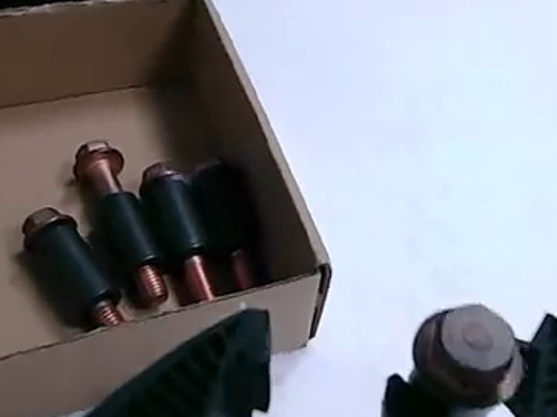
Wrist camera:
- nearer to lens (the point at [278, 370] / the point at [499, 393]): The point at [499, 393].
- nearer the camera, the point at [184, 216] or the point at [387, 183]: The point at [184, 216].
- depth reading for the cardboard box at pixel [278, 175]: 9.7 in.
